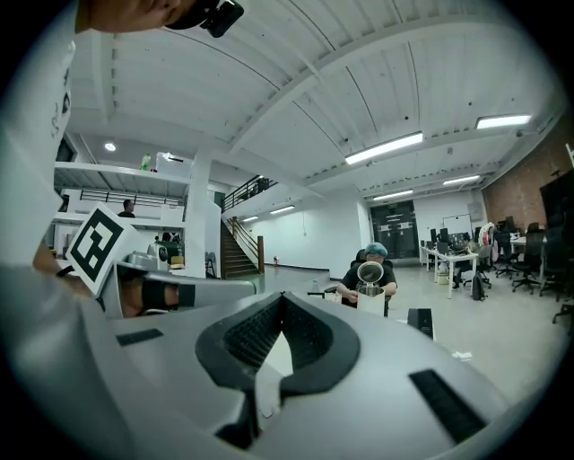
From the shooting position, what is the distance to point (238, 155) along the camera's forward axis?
208.5cm

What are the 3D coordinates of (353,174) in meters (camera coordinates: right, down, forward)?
(1.767, -1.385, 3.146)

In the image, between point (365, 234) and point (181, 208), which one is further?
point (365, 234)

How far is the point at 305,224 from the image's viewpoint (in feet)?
15.91

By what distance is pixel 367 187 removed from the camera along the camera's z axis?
388.1 centimetres

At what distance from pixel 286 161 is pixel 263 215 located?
12.439 feet

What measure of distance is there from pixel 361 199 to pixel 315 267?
281.6cm

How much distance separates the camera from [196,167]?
1.56 meters

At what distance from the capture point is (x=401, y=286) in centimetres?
262.5

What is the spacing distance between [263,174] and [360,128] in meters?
1.93

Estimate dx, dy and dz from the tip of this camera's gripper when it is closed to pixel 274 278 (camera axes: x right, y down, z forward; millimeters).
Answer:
(-282, 1390, 3668)

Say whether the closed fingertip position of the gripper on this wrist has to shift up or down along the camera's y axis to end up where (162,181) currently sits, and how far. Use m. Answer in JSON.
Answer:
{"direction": "up", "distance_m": 0.511}

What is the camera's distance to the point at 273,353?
466 millimetres

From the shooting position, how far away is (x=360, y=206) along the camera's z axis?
12.812 feet

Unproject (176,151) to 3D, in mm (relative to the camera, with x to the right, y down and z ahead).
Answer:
(-1717, -1222, 1641)

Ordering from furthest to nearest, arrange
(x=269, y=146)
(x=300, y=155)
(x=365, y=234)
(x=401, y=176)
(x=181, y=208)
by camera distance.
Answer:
(x=365, y=234)
(x=401, y=176)
(x=300, y=155)
(x=269, y=146)
(x=181, y=208)

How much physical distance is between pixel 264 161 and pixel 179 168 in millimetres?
1672

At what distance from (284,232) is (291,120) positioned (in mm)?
4179

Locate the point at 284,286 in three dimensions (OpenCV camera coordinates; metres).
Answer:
(-0.004, 1.390, 3.152)

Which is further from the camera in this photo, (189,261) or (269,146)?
(269,146)

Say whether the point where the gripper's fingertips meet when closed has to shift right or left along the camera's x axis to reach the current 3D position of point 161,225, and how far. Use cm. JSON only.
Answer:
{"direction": "left", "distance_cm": 122.1}

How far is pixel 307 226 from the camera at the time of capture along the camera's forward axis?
15.734 feet

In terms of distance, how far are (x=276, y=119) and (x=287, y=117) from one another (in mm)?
151

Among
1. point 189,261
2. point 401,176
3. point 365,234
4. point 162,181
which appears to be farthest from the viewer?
point 365,234

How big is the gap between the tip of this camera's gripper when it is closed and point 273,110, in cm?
177.7

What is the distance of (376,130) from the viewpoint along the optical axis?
1.64m

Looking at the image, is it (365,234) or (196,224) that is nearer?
(196,224)
